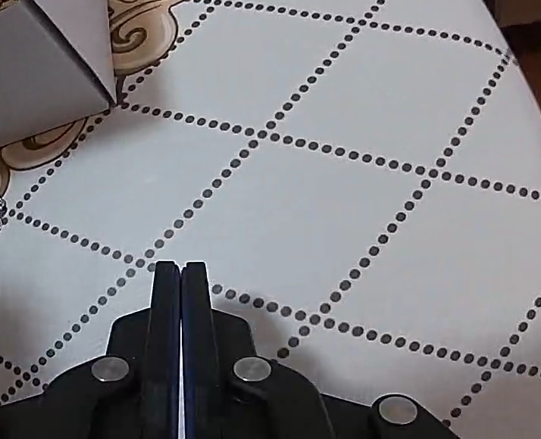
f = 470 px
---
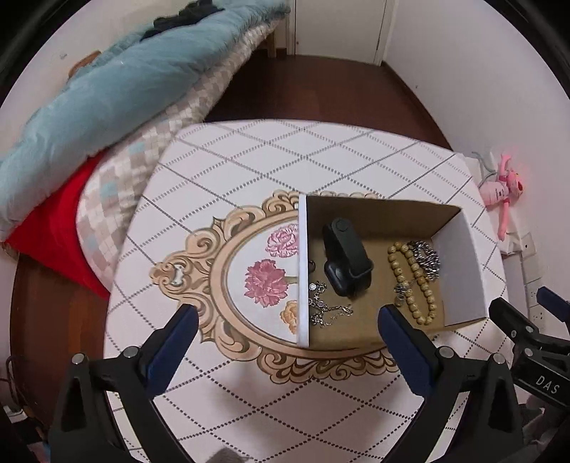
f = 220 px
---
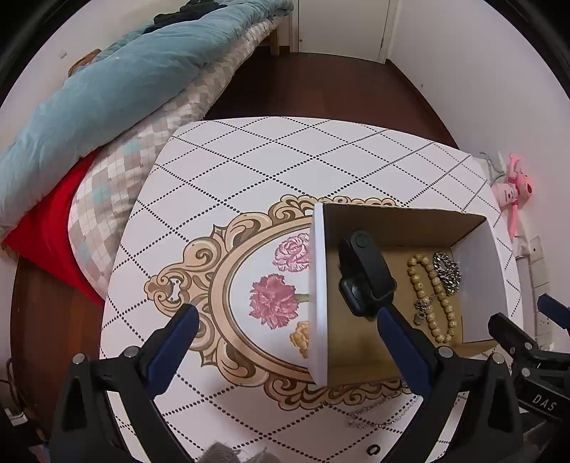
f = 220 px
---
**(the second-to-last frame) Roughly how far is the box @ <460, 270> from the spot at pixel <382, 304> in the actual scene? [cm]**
9.3cm.

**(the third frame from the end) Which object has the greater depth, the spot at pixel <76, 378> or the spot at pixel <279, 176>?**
The spot at pixel <279, 176>.

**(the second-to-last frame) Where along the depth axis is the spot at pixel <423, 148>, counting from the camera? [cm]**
30.5cm.

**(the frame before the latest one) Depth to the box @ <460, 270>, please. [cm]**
17.3cm.

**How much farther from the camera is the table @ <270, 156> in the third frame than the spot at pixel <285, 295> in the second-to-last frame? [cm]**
4.8cm.

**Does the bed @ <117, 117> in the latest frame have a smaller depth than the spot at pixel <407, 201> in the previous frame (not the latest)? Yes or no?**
No.

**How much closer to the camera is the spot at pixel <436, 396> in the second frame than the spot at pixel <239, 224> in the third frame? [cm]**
17.4cm.

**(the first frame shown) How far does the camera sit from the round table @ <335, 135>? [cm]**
15.9cm.

